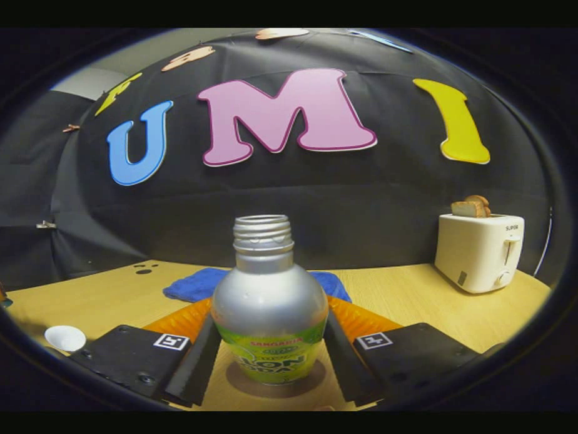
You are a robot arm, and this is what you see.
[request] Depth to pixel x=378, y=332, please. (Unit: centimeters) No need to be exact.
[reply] 8 centimeters
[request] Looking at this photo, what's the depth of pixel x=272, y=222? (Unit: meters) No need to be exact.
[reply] 0.09 meters
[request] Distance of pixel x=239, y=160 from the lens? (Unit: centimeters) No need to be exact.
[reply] 41 centimeters
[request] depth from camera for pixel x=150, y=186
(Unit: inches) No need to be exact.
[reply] 18 inches
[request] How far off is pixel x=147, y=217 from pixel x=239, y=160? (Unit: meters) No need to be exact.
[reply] 0.35 meters
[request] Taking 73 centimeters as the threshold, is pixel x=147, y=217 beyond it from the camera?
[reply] No
